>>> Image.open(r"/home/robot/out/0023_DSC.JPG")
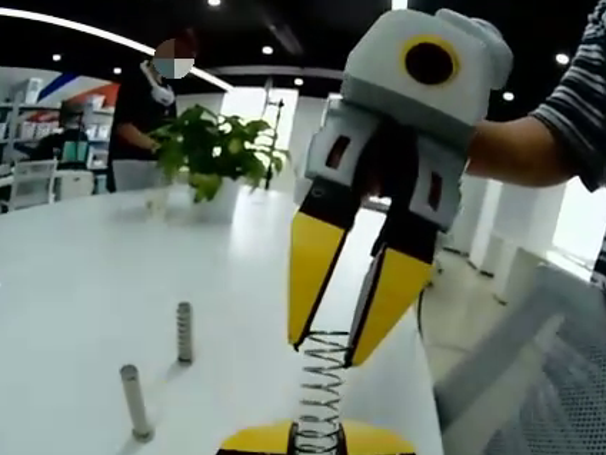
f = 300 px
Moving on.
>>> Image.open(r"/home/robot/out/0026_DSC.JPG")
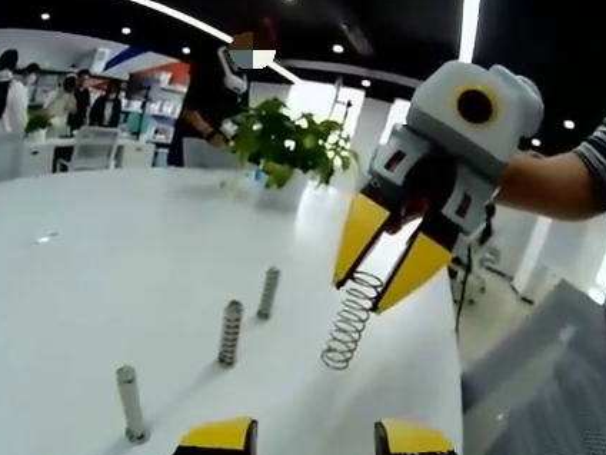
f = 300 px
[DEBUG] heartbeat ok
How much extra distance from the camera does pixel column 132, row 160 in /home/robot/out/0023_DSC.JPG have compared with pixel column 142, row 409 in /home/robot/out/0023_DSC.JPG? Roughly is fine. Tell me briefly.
109 cm more distance.

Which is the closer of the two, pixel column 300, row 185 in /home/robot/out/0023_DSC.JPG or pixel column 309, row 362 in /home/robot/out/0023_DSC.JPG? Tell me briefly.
That's pixel column 300, row 185 in /home/robot/out/0023_DSC.JPG.

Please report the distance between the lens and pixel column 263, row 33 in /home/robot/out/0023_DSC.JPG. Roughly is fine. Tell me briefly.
It's 382 cm away.

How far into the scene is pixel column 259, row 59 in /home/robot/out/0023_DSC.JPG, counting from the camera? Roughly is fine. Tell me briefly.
That's 465 cm.

